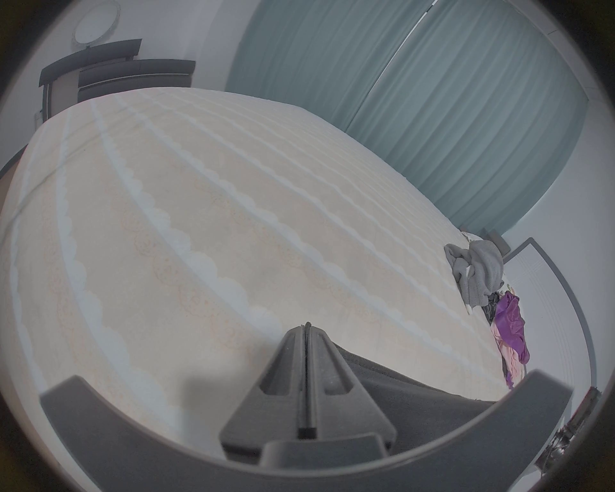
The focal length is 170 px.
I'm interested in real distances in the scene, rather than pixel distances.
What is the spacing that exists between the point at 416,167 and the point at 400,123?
0.365 meters

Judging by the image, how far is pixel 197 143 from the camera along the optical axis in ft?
0.611

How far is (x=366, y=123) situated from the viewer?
3.613 ft

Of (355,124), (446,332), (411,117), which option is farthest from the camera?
(355,124)

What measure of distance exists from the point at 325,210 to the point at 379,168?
0.574 meters

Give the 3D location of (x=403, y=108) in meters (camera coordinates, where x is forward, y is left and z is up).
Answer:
(0.912, -0.737, 1.044)

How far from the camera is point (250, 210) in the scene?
0.154 metres

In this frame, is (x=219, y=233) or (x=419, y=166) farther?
(x=419, y=166)

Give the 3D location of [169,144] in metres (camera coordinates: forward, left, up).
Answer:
(0.162, 0.185, 0.138)

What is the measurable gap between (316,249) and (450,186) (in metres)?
1.532

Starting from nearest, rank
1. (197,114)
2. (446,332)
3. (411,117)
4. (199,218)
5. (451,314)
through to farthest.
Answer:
(199,218) → (446,332) → (451,314) → (197,114) → (411,117)

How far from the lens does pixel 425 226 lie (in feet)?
1.387

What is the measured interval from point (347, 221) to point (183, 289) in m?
0.195

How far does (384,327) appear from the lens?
0.454ft

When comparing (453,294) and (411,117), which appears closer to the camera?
(453,294)

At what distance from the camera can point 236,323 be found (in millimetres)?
92

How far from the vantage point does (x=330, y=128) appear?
81.3 centimetres

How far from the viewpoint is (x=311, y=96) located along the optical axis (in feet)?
3.795

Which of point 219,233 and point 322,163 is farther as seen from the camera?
point 322,163

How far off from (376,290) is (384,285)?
0.019 meters

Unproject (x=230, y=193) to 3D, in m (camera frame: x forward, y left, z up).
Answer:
(0.157, 0.078, 0.054)

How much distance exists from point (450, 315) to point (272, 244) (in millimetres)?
294

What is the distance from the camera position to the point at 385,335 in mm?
133
